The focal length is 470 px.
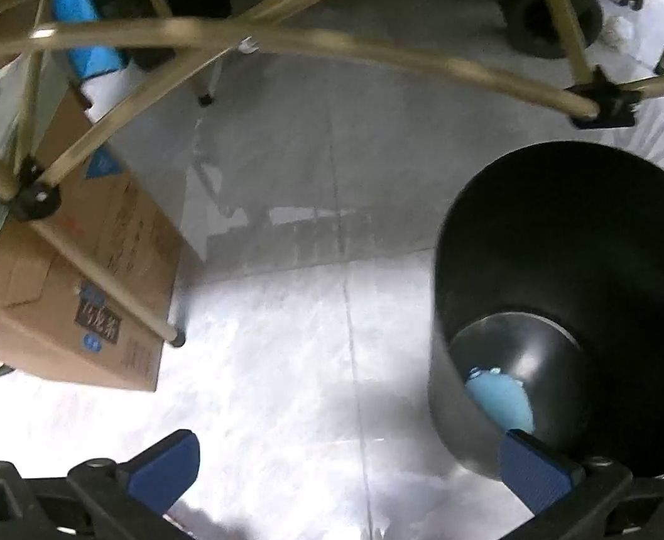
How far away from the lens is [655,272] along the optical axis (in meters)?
0.306

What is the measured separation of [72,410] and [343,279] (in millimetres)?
403

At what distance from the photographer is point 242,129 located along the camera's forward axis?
70.7 cm

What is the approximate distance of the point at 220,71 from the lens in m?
0.790

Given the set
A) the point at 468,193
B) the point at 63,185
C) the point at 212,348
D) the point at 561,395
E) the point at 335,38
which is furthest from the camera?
the point at 212,348

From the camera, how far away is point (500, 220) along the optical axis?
33.4 cm

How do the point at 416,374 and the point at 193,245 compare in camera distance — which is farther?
the point at 193,245

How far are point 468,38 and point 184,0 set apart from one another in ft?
1.593

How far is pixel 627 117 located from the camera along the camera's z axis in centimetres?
24.5

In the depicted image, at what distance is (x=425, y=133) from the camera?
650mm

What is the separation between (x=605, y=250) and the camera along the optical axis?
342mm

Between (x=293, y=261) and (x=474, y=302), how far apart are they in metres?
0.238

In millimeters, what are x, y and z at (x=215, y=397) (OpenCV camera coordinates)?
(-137, 147, 522)

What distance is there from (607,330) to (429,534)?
0.275 metres

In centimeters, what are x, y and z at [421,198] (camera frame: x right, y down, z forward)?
(11.6, -9.4, 60.0)

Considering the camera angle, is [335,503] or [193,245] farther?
[193,245]

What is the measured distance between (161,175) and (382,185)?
346 mm

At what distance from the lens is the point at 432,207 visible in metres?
0.591

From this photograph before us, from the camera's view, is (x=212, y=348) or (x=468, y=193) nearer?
(x=468, y=193)

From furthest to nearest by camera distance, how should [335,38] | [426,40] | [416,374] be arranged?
1. [426,40]
2. [416,374]
3. [335,38]

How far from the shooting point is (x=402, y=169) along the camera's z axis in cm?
62.6

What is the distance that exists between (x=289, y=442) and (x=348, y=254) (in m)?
0.235

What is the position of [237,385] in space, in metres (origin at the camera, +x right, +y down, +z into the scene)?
(-0.111, 0.132, 0.525)
